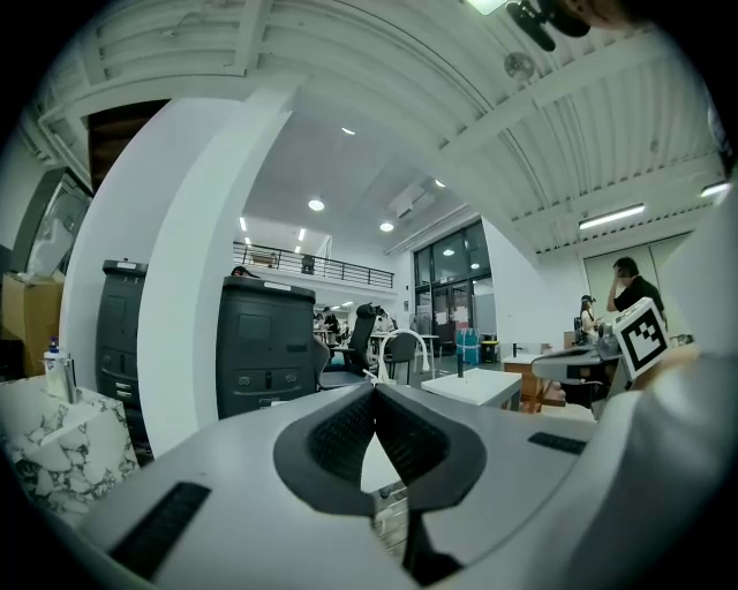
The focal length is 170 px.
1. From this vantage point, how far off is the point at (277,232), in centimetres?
It's roughly 565.6 centimetres from the lens.
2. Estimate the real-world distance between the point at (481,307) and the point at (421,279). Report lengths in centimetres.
Looks like 265.3 centimetres.
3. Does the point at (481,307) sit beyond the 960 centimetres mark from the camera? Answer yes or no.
no
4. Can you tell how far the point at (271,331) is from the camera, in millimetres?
I'd estimate 787 millimetres.
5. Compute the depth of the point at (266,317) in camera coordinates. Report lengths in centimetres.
The point at (266,317) sits about 78.2 centimetres away.
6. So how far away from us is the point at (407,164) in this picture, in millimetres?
Depth: 4191 millimetres.
